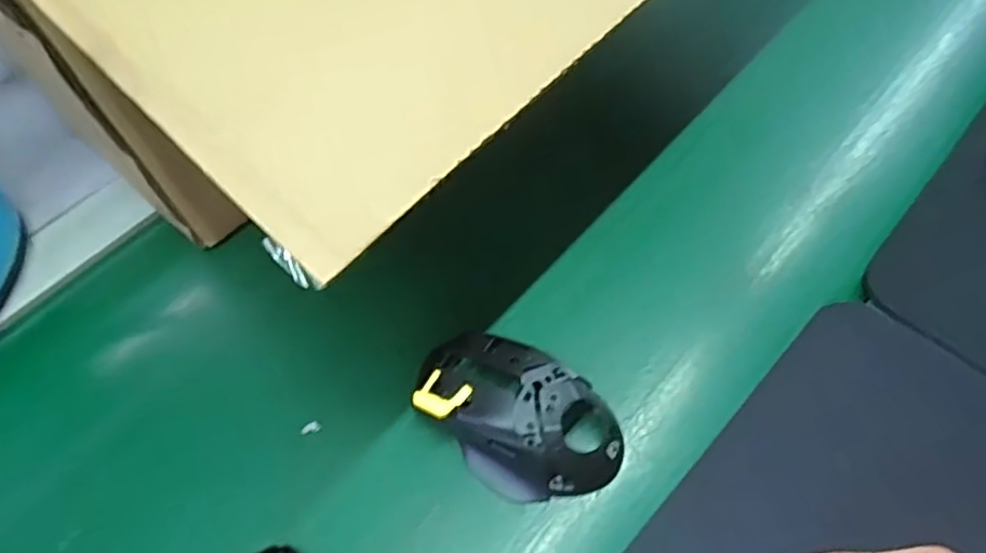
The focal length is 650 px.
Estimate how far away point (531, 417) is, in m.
0.33
